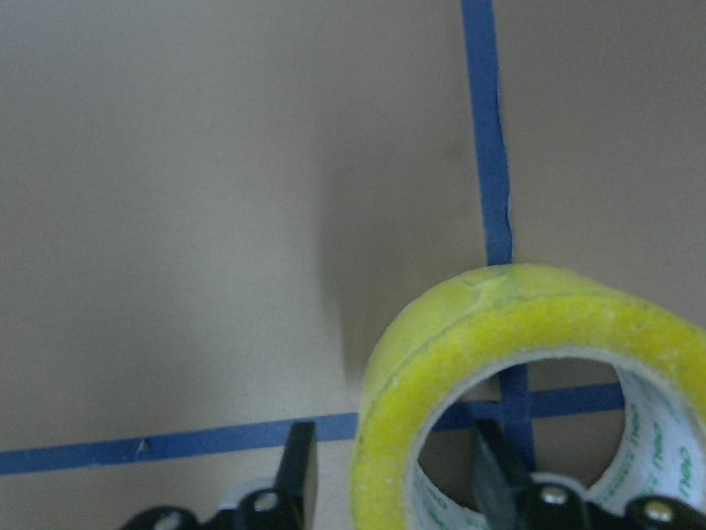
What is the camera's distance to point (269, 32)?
0.559ft

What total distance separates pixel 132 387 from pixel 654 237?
0.192 m

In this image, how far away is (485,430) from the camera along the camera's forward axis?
14.7cm

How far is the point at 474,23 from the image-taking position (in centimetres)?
16.6

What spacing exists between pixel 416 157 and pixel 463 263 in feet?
0.130

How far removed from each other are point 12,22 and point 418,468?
0.212 meters

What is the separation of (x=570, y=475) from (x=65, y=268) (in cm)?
19.8

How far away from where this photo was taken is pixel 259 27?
0.170 meters

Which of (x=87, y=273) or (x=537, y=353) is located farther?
(x=87, y=273)

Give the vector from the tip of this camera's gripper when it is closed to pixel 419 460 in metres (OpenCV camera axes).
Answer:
(0.012, 0.014, 0.027)

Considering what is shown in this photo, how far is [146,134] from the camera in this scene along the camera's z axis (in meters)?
0.178

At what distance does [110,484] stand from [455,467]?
132mm

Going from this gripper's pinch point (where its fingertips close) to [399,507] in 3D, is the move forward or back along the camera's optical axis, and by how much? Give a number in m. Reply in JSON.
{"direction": "back", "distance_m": 0.021}

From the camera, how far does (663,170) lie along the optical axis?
0.552 ft

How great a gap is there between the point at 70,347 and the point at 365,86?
0.144 metres

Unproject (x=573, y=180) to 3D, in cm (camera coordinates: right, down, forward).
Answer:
(7.2, -2.8, 17.1)

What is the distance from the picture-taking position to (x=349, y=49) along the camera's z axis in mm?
169

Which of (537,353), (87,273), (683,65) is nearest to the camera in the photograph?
(537,353)

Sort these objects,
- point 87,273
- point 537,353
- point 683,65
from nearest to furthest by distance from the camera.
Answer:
point 537,353
point 683,65
point 87,273

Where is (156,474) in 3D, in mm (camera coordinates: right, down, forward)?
(-76, 80, 196)

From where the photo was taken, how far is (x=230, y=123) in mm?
176

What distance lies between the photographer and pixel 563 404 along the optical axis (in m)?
0.181

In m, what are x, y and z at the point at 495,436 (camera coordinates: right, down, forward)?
(0.040, 0.049, 0.145)

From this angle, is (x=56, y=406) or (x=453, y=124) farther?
(x=56, y=406)

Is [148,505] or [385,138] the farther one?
[148,505]

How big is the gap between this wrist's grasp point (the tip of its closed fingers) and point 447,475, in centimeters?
4.0

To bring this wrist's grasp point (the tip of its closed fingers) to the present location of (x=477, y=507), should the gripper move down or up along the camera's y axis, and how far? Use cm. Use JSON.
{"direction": "down", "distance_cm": 3.2}
